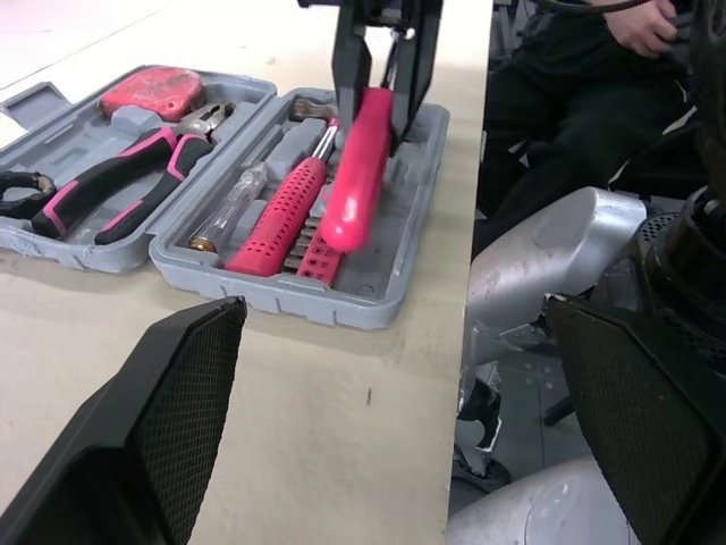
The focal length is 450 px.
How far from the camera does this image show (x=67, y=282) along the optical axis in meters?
0.213

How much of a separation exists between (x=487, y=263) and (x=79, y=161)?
1.128 ft

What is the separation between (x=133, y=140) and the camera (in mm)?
294

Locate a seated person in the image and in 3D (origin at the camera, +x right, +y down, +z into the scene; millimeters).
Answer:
(635, 35), at (467, -400, 733)

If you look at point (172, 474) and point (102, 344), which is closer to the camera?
point (172, 474)

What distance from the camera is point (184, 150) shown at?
0.876 ft

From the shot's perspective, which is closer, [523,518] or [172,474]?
[172,474]

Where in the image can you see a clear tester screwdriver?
(233, 206)

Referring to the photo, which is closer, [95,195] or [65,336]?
[65,336]

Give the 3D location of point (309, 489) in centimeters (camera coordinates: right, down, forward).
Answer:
(-1.7, 7.3, 14.9)

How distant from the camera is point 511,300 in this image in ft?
1.341

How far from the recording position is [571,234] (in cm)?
35.3

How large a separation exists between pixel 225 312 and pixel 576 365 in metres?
0.071

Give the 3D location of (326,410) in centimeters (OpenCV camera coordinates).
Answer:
(-1.3, 5.2, 16.9)

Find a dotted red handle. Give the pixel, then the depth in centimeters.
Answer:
(277, 217), 22.5 centimeters

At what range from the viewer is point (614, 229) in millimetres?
336

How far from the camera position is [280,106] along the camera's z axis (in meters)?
0.306

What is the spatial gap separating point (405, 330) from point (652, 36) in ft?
2.692

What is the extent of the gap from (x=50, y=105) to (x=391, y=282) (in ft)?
0.882

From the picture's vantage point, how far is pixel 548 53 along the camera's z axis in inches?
35.65
